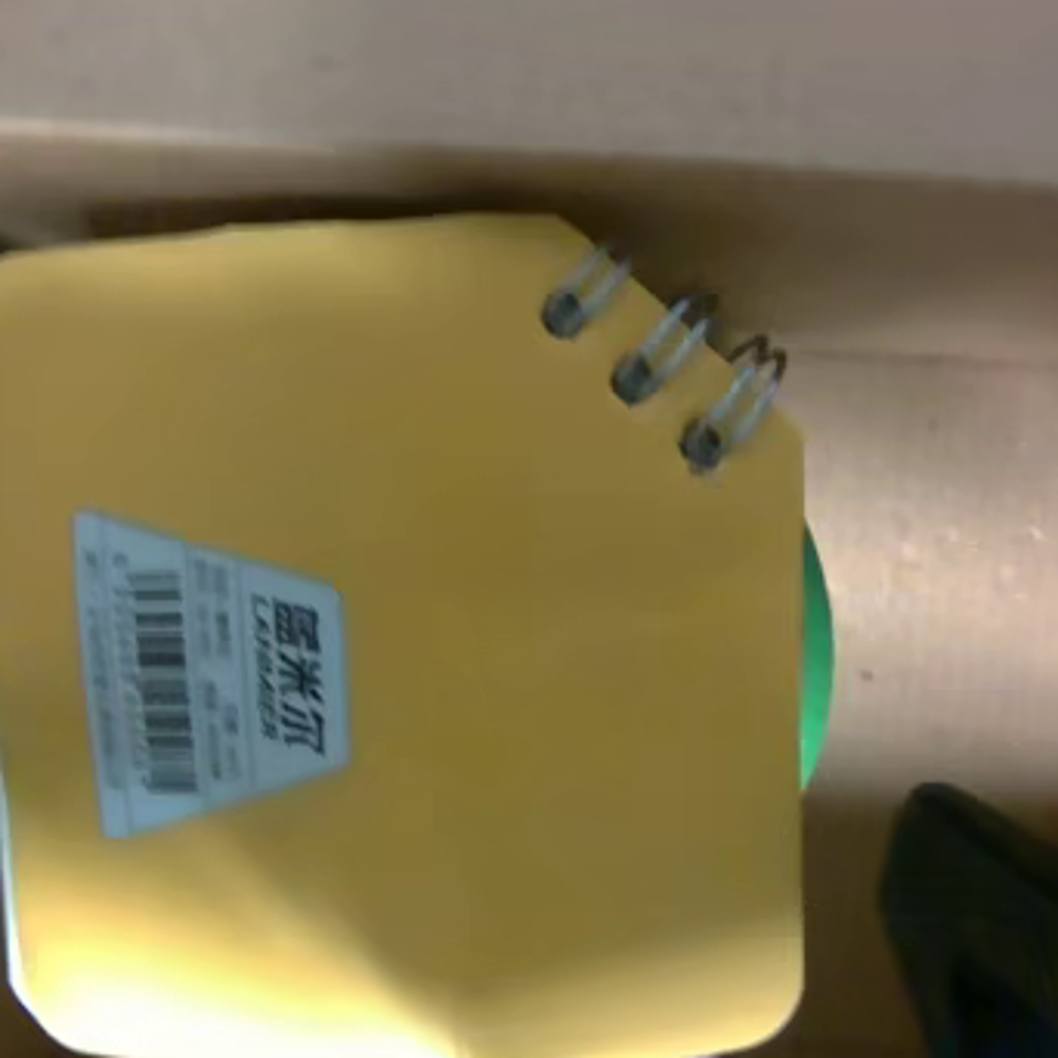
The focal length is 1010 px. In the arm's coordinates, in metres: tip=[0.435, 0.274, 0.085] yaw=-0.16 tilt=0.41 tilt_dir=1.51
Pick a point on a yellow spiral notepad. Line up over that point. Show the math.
Yellow spiral notepad: pixel (388, 638)
Where the gripper would land: (421, 867)
Offset right in the image ≈ -0.004 m
Offset up in the image ≈ 0.022 m
Image right, in the arm's axes = (cos(yaw), sin(yaw)) = (cos(-0.16), sin(-0.16)) = (0.987, -0.159)
Image up, in the arm's axes = (-sin(yaw), cos(yaw)) = (0.159, 0.987)
Move = offset right × image right + offset up × image up = -0.004 × (0.987, -0.159) + 0.022 × (0.159, 0.987) = (0.000, 0.022) m
Goal = tip + move = (0.435, 0.274) + (0.000, 0.022) = (0.435, 0.296) m
Distance to move = √(0.000² + 0.022²) = 0.022 m
Lined up to begin with (within 0.02 m)? 0.022 ≥ 0.02, so no
